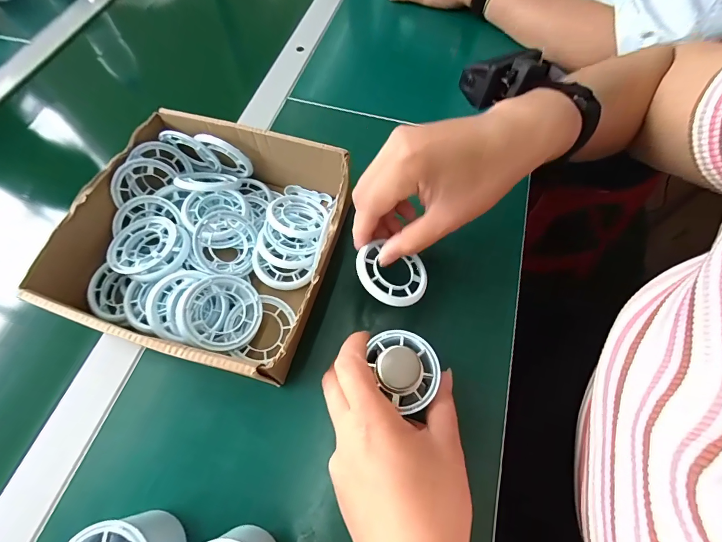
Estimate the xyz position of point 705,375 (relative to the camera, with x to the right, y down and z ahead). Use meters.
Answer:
(0.171, 0.052, 0.172)

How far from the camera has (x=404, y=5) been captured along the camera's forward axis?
514 mm

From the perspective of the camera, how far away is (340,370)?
0.219 m

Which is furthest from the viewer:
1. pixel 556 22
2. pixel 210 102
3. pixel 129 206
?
pixel 210 102

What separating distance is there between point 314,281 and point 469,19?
48.8 centimetres

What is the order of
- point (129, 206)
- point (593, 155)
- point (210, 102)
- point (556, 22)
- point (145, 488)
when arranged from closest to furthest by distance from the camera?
1. point (145, 488)
2. point (129, 206)
3. point (593, 155)
4. point (556, 22)
5. point (210, 102)

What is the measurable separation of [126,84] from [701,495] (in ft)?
3.393

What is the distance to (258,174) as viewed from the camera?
354 mm

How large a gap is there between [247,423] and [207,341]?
2.83 inches

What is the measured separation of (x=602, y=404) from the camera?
224mm

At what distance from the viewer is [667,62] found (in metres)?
0.288

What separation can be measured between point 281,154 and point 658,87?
327mm

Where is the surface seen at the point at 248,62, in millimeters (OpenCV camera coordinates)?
(-274, -510, 848)

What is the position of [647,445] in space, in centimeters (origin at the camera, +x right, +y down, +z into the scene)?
(14.4, 8.7, 17.4)

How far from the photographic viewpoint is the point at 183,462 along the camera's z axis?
261 mm

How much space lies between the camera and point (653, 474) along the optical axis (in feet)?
0.538

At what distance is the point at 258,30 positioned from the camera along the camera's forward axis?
79.7 cm

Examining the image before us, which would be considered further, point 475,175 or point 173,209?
point 173,209

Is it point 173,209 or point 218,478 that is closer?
point 218,478

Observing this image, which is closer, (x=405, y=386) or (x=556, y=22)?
(x=405, y=386)

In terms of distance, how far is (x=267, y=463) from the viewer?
26.0cm

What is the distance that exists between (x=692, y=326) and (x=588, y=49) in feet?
1.293
